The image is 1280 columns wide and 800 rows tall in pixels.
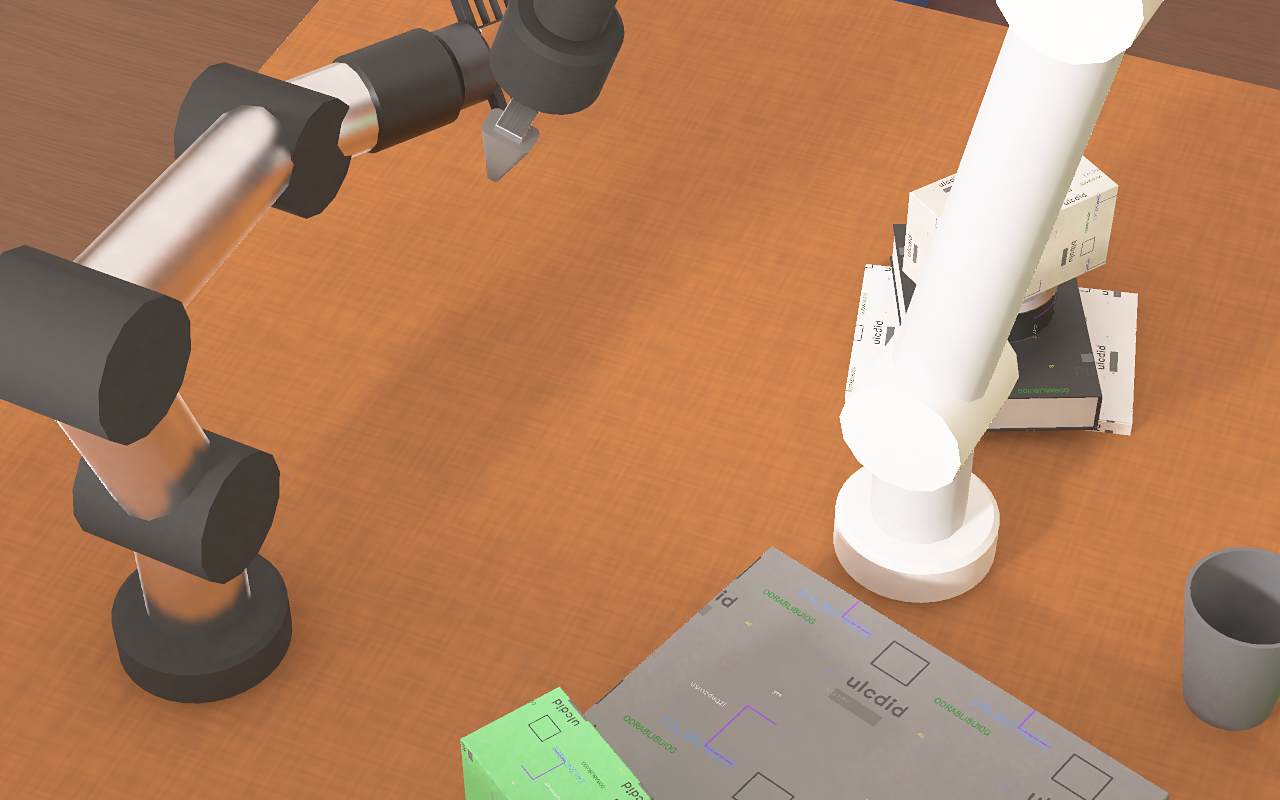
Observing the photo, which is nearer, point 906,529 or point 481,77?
point 906,529

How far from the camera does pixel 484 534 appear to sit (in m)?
1.635

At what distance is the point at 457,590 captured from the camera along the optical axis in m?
1.601

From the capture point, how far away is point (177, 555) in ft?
4.732

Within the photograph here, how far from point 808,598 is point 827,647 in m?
0.040

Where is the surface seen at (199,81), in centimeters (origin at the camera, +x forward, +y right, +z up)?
(165.8, -29.4, 21.2)

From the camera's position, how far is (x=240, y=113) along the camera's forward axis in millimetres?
1624

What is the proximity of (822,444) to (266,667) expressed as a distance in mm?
410

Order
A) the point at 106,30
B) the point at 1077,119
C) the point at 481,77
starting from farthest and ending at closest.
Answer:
the point at 106,30 > the point at 481,77 > the point at 1077,119

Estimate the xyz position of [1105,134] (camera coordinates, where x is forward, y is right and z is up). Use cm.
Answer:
(193.3, 36.2, 20.6)

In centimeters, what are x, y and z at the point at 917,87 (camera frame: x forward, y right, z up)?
(197.7, 22.0, 24.8)

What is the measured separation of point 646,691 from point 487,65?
19.55 inches

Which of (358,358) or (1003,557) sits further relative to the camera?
(358,358)

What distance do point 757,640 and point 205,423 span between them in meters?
0.446

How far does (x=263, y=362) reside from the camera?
175.3 cm

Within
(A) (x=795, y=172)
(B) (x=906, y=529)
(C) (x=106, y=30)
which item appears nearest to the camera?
(B) (x=906, y=529)

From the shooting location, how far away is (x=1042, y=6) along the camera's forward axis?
4.099ft

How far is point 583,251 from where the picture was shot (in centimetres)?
183.7

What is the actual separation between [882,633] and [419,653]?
11.51 inches

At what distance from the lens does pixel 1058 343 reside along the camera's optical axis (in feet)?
5.583

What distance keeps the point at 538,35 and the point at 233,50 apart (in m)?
1.626

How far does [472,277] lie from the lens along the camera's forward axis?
1817 millimetres

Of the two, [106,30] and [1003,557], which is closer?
[1003,557]
